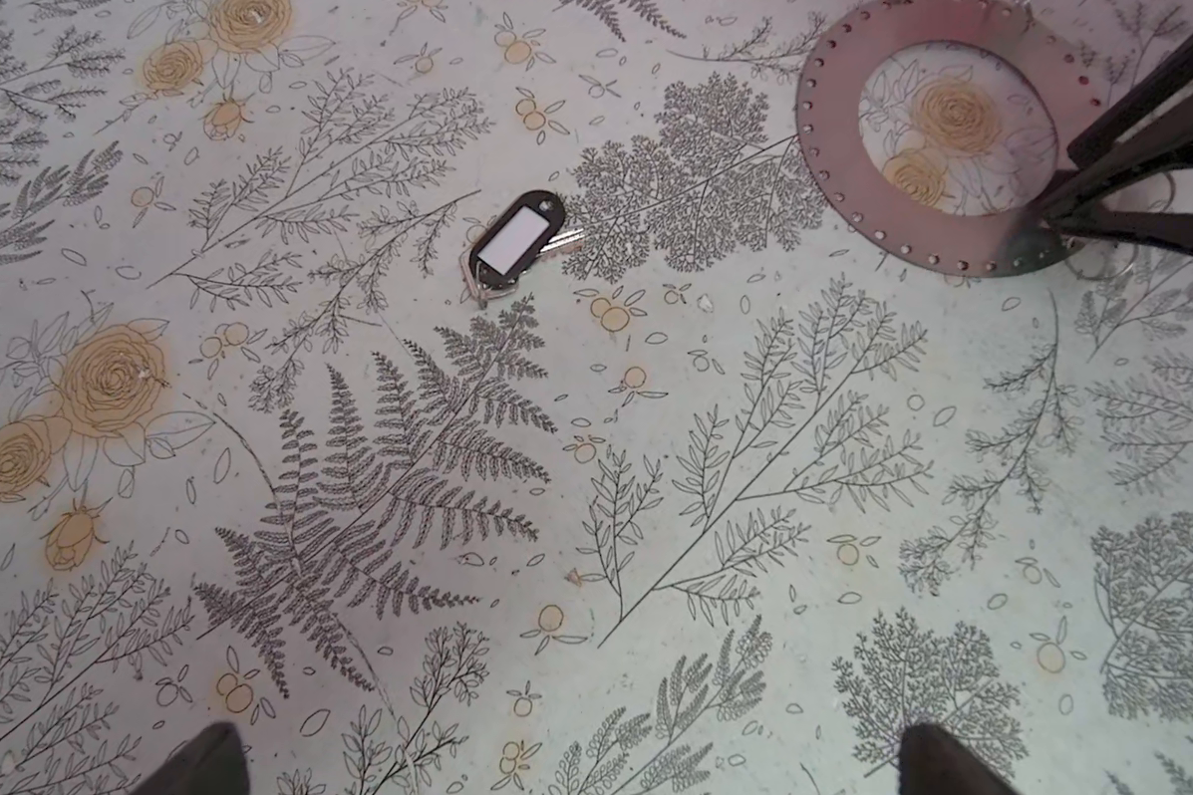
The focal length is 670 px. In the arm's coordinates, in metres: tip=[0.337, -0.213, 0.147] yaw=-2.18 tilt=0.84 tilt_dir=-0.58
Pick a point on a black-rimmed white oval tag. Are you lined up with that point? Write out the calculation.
Black-rimmed white oval tag: at (518, 242)
Spot straight below the gripper: (584, 706)
Offset right in the picture ≈ -0.026 m
Offset up in the picture ≈ 0.161 m
Picture right, in the arm's axes = (cos(yaw), sin(yaw)) = (cos(-2.18), sin(-2.18)) = (-0.572, -0.820)
Picture up, in the arm's axes = (-sin(yaw), cos(yaw)) = (0.820, -0.572)
Move = offset right * picture right + offset up * picture up = -0.026 * (-0.572, -0.820) + 0.161 * (0.820, -0.572) = (0.147, -0.071) m
Goal = tip + move = (0.337, -0.213) + (0.147, -0.071) = (0.484, -0.284) m
Distance to move = sqrt(0.147^2 + (-0.071)^2) = 0.163 m
Lined up (within 0.02 m)? 0.163 >= 0.02, so no
